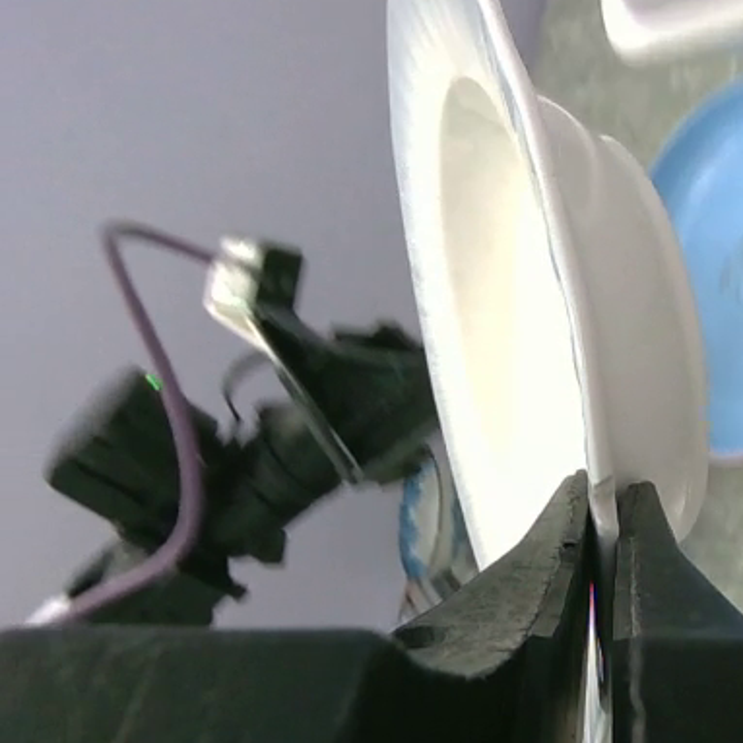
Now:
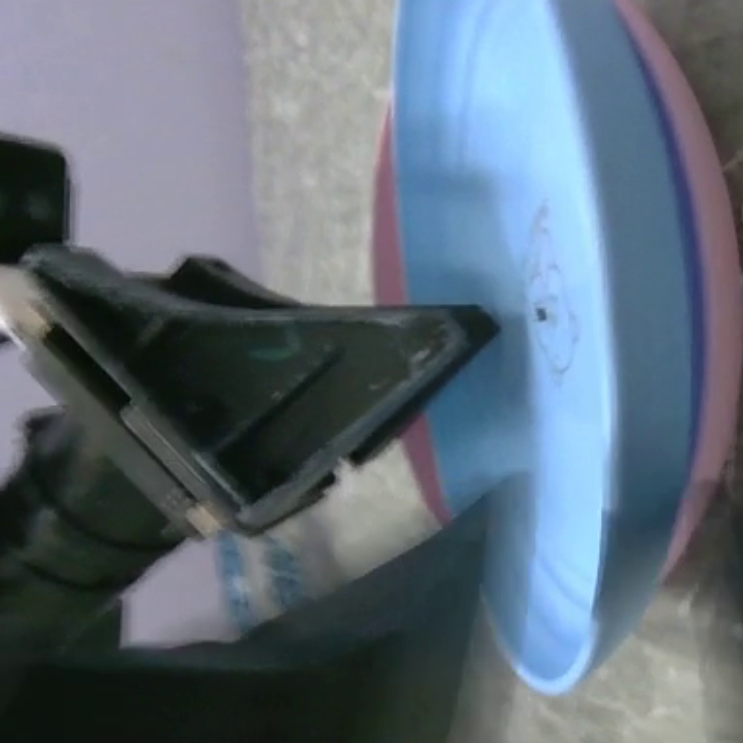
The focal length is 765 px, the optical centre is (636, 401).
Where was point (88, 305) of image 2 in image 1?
moved
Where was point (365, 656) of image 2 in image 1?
on the gripper
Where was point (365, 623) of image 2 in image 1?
on the gripper
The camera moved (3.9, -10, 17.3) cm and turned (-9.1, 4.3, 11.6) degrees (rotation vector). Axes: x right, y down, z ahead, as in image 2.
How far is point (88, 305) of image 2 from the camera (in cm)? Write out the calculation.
Same point in image 1: it moved, so can't triangulate
Depth by eye ≈ 21.8 cm
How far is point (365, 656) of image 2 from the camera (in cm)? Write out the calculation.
Same point in image 1: it moves with the camera, so can't triangulate
Depth by eye ≈ 6.6 cm
